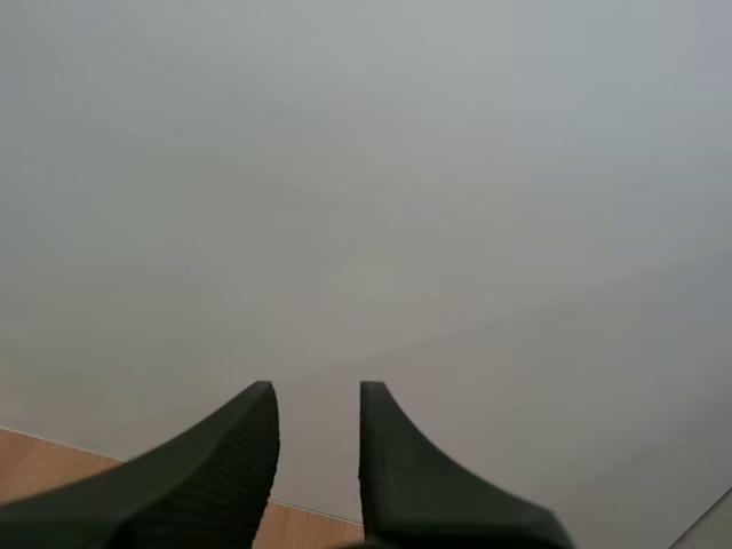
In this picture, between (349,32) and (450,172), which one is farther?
(450,172)

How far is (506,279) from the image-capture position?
0.397 m

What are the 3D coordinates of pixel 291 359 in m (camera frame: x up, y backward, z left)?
(-0.088, -0.484, 0.085)

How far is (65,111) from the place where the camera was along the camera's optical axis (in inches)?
14.70

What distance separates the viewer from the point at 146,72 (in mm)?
347

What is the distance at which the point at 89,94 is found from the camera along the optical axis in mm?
363

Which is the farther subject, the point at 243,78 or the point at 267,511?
the point at 267,511

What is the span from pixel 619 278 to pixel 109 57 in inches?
18.03

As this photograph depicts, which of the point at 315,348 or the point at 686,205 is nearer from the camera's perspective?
the point at 686,205

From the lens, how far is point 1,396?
600 millimetres

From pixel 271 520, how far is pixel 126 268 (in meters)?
0.396

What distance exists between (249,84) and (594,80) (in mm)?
253

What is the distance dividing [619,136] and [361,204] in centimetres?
20.3

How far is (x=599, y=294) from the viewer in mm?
392

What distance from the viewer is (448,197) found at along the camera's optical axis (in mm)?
366

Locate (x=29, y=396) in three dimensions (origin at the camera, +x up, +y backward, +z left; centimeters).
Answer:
(-15.8, -59.1, 45.8)

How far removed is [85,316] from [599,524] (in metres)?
0.672

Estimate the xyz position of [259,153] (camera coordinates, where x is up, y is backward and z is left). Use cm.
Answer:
(10.4, -36.9, 9.1)

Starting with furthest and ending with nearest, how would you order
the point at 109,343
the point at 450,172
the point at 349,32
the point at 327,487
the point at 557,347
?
1. the point at 327,487
2. the point at 109,343
3. the point at 557,347
4. the point at 450,172
5. the point at 349,32

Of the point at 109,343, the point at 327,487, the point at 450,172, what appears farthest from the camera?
the point at 327,487

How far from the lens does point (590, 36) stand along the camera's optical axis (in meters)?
0.296

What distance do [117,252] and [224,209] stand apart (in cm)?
13.4

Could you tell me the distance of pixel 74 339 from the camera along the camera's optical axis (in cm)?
51.8
